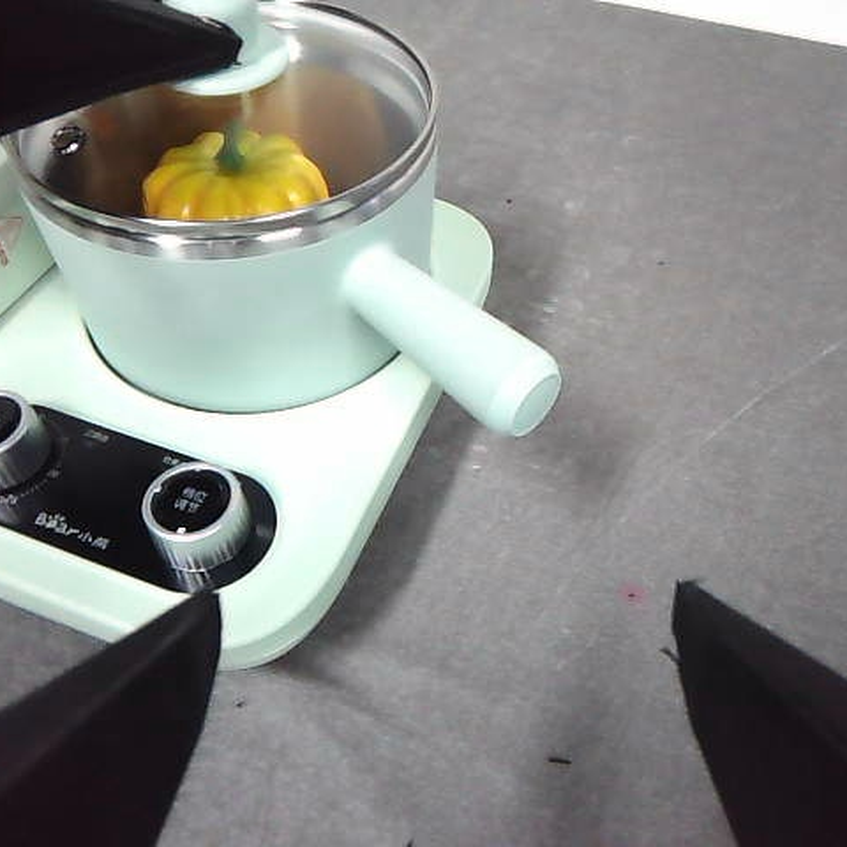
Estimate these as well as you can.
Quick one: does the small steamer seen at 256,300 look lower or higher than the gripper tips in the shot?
higher

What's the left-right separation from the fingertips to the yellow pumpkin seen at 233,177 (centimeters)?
8.9 centimeters to the left

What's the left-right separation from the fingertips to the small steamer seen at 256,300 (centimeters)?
6.6 centimeters to the left

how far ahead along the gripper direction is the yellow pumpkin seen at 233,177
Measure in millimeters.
about 244 millimeters

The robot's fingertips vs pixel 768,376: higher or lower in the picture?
lower

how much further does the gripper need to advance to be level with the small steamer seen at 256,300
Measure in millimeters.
about 168 millimeters

